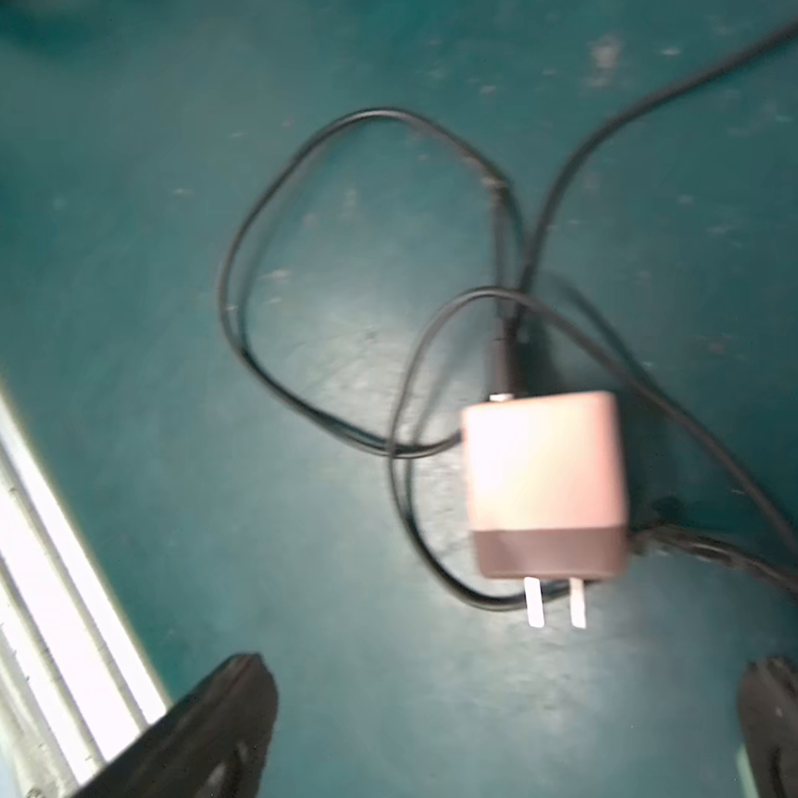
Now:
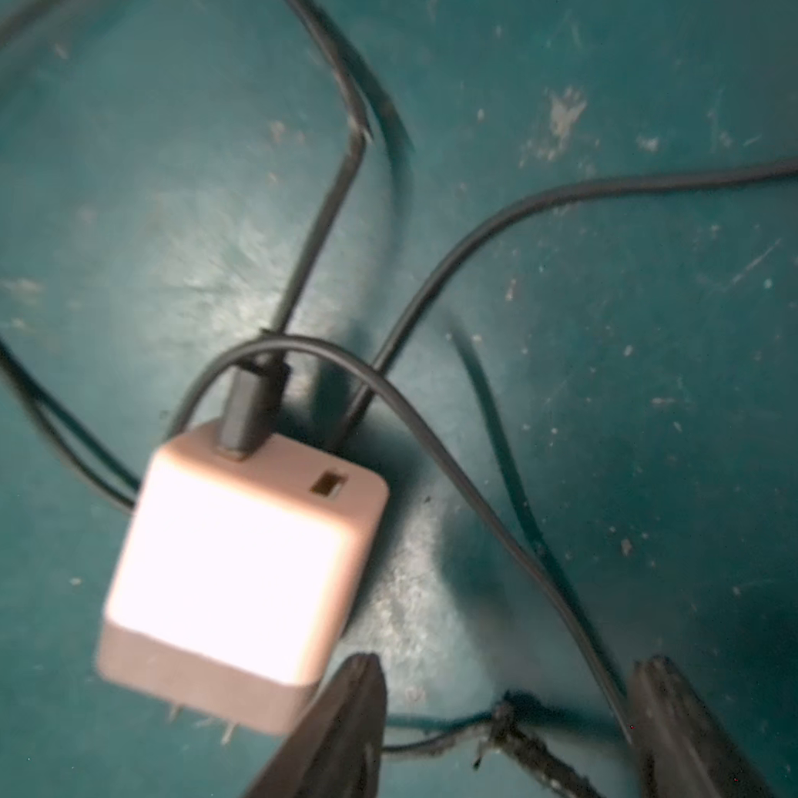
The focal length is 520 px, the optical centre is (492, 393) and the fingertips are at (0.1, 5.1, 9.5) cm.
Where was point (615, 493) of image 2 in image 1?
[699, 309]
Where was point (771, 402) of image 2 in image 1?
out of view
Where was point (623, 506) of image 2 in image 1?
[706, 317]
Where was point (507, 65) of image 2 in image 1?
[560, 36]
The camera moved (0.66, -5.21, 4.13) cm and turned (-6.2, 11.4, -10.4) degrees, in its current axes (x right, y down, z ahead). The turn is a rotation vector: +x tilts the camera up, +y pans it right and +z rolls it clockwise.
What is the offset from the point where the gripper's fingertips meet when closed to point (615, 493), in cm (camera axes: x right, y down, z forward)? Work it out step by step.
Match in image 1: (699, 309)
Lens distortion: small
Corrected for the turn = (699, 309) rotated by (6.2, -11.4, 10.4) degrees = (606, 285)
Disparity in y = 285 - 493 = -208 px
Pixels from centre = 285 - 393 = -108 px
Depth = (focal length × move down - pixels from centre × move ahead) / disparity = (520 × (-5.21) - (-108) × 4.13) / (-208) = (-2709.2 - (-446.04)) / (-208) = -2263.16 / (-208) = 10.9 cm
Right of the camera = (x - centre x) × depth / focal length = (615 - 492) × 10.9 / 520 = 2.6 cm
Down from the camera = (y - centre y) × depth / focal length = (493 - 393) × 10.9 / 520 = 2.1 cm
Offset = (right, down, depth) - fingertips = (2.6, 2.1, 10.9) - (0.1, 5.1, 9.5) = (2.5, -3.0, 1.4) cm
Would the fingertips close on that exact spot? no
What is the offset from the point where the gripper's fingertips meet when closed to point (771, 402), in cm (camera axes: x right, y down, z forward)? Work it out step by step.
Match in image 1: out of view, so can't triangulate
Depth ≈ 11.2 cm
Right of the camera = (x - centre x) × depth / focal length = (771 - 492) × 11.2 / 520 = 6.0 cm
Down from the camera = (y - centre y) × depth / focal length = (402 - 393) × 11.2 / 520 = 0.2 cm
Offset = (right, down, depth) - fingertips = (6.0, 0.2, 11.2) - (0.1, 5.1, 9.5) = (5.9, -4.9, 1.7) cm
Would the fingertips close on that exact spot? no
